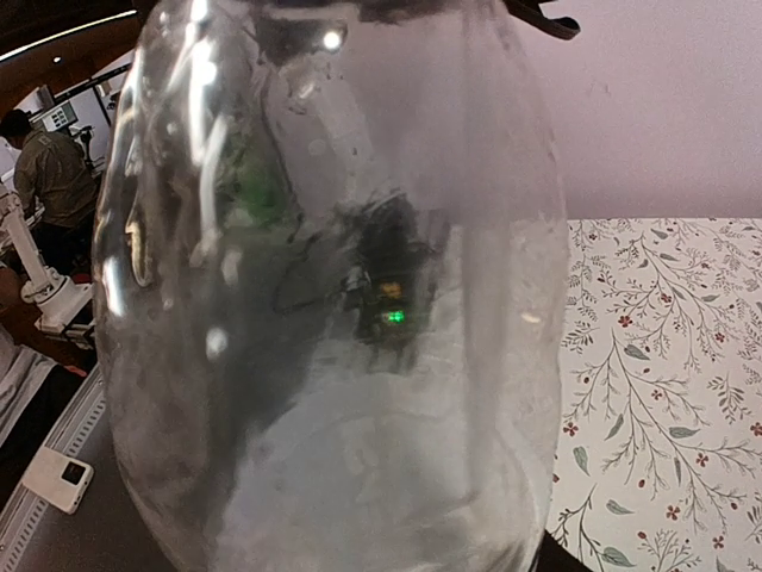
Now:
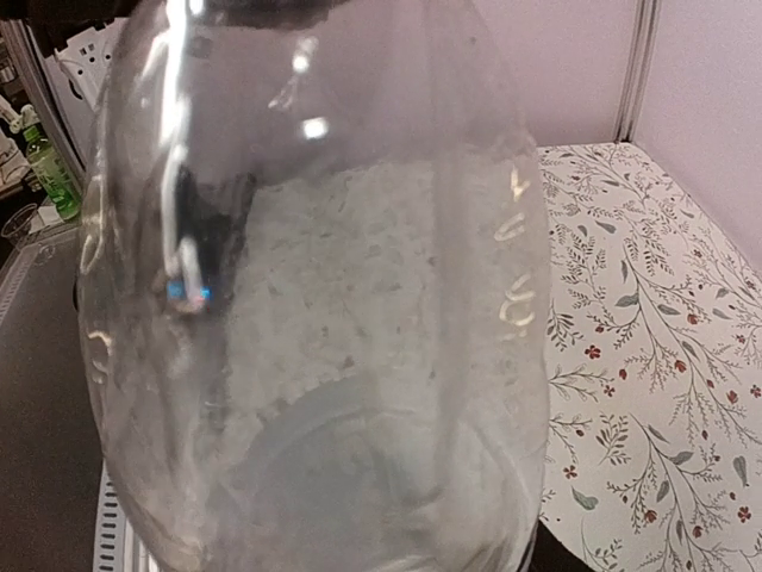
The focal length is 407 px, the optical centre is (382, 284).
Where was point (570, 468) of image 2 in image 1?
[719, 539]
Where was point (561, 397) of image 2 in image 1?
[723, 468]
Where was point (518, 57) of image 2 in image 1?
[710, 124]
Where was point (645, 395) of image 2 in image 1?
out of view
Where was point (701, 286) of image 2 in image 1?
out of view
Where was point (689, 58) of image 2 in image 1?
out of view
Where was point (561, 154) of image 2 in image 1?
[744, 227]
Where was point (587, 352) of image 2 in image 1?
[752, 428]
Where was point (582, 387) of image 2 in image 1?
[743, 462]
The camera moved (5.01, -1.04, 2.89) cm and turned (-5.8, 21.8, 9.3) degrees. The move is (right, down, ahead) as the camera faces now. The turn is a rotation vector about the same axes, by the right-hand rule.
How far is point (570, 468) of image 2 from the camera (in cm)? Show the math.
Same point in image 1: (719, 539)
Lens distortion: too large to triangulate
Depth: about 29.8 cm
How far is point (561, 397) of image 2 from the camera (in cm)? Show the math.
Same point in image 1: (723, 468)
Lens distortion: too large to triangulate
Depth: about 34.4 cm
